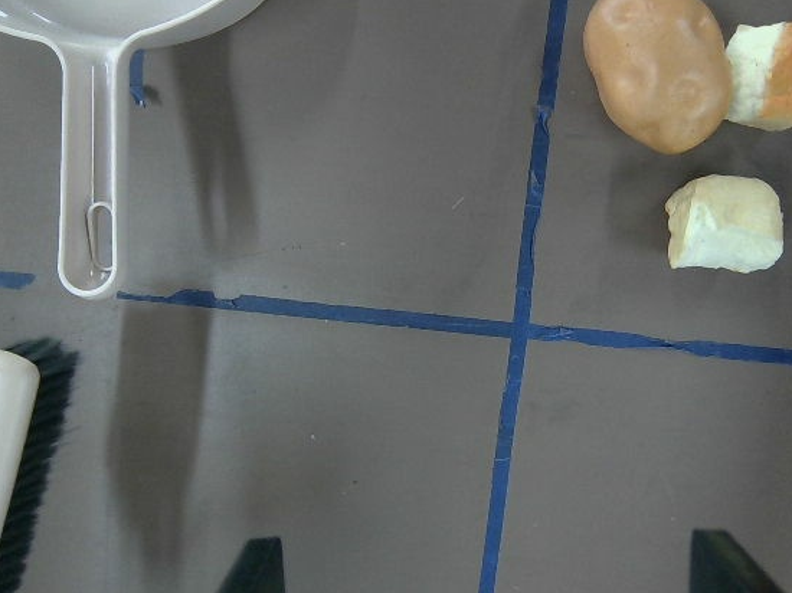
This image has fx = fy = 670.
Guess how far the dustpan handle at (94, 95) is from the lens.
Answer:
It's roughly 33.6 cm from the lens.
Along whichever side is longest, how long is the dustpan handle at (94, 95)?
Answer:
I'd say 12.5 cm.
